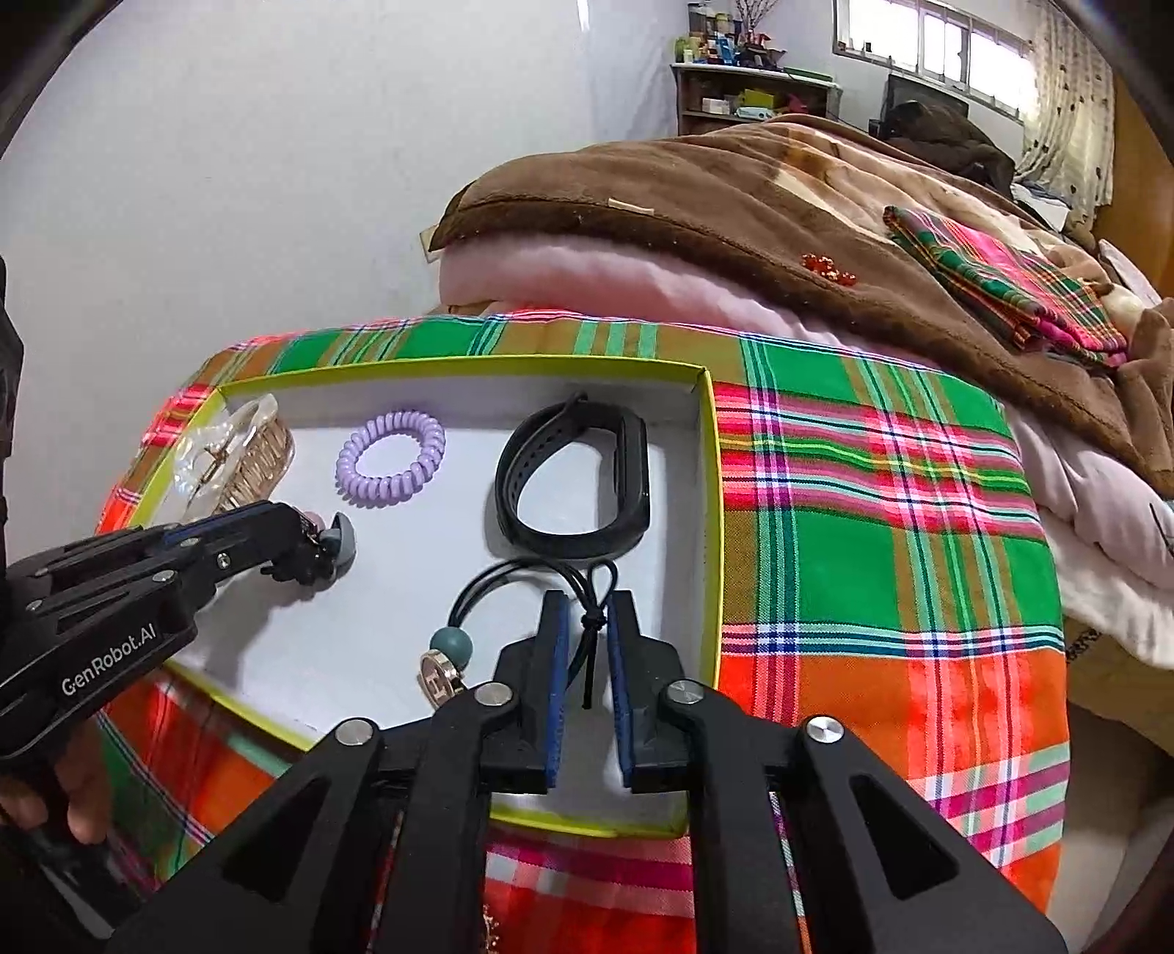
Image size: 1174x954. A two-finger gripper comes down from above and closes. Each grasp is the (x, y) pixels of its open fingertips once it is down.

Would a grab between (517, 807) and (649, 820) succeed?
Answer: No

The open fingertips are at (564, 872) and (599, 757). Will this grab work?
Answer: Yes

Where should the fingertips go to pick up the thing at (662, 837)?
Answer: [[597, 862], [602, 776]]

